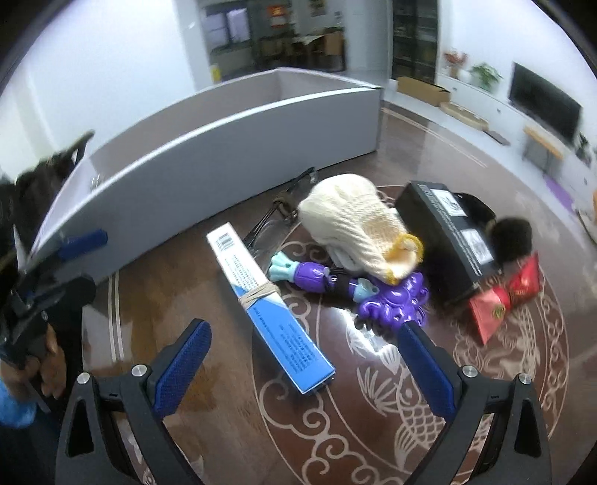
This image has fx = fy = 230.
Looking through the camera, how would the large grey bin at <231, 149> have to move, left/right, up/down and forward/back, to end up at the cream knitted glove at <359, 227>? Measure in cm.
10.2 cm right / 7.7 cm down / 3.5 cm back
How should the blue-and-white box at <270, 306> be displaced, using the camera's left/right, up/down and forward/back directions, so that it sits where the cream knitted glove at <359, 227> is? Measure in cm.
5.7 cm right / 4.9 cm up / 1.5 cm forward
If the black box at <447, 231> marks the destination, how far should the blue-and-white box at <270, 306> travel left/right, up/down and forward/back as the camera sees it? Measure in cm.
12.9 cm right / 4.9 cm up / 1.4 cm forward
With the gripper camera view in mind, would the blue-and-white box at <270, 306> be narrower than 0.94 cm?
No
